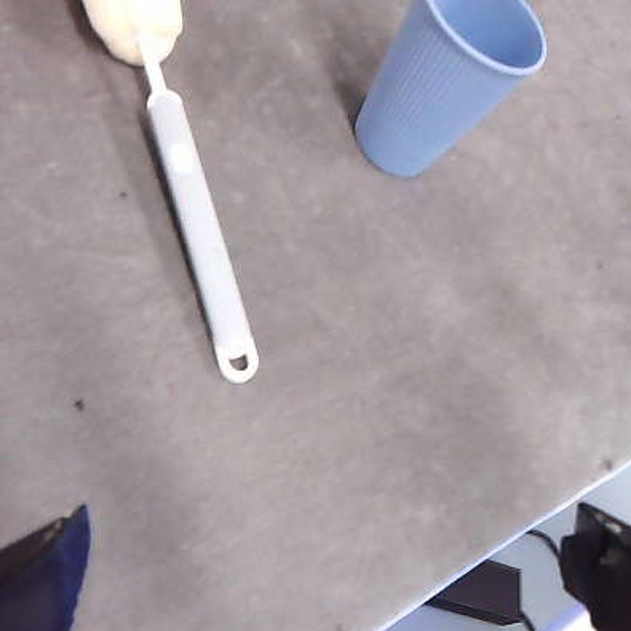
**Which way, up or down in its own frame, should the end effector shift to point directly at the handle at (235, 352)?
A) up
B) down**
B) down

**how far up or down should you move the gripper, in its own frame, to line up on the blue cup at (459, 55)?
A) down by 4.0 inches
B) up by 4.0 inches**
B) up by 4.0 inches

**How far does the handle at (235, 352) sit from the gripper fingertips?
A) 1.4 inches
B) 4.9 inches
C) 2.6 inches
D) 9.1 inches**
D) 9.1 inches

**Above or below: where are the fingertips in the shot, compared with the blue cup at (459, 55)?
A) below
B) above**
A) below

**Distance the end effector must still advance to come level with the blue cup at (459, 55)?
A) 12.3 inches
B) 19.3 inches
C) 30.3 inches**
A) 12.3 inches

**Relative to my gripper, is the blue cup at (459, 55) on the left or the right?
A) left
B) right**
B) right

